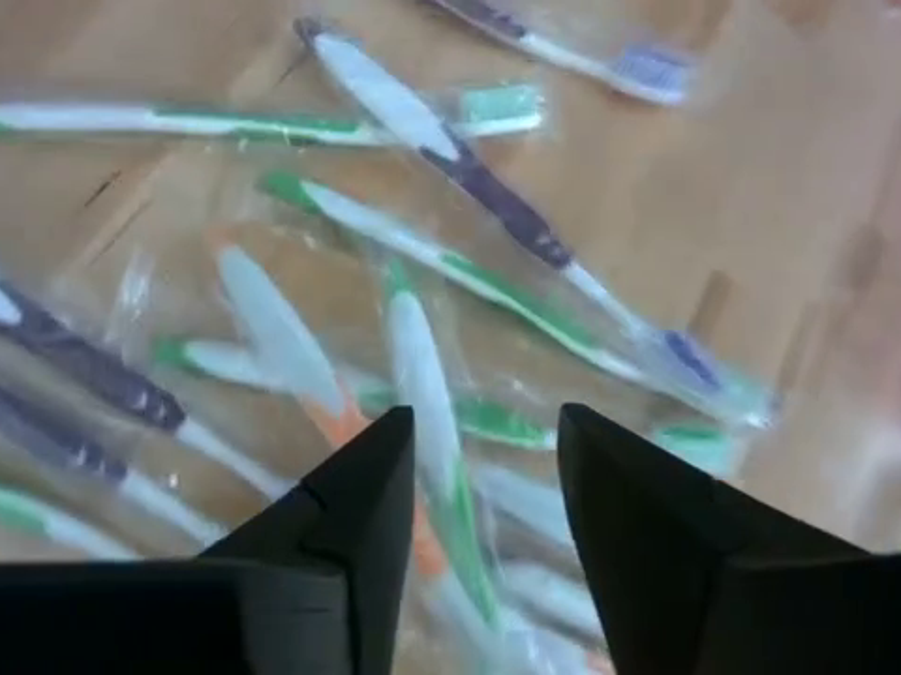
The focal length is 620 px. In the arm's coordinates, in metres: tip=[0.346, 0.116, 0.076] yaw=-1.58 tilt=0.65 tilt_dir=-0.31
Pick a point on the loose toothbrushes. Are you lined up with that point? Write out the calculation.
Loose toothbrushes: pixel (408, 375)
Going straight down, the gripper lands at: (425, 461)
Offset right in the image ~ -0.004 m
Offset up in the image ~ 0.026 m
Image right, in the arm's axes = (cos(yaw), sin(yaw)) = (cos(-1.58), sin(-1.58)) = (-0.009, -1.000)
Image up, in the arm's axes = (-sin(yaw), cos(yaw)) = (1.000, -0.009)
Move = offset right * image right + offset up * image up = -0.004 * (-0.009, -1.000) + 0.026 * (1.000, -0.009) = (0.026, 0.004) m
Target = tip + move = (0.346, 0.116) + (0.026, 0.004) = (0.372, 0.120) m
Length of the move = sqrt(0.026**2 + 0.004**2) = 0.026 m
Lined up (within 0.02 m)? 0.026 >= 0.02, so no
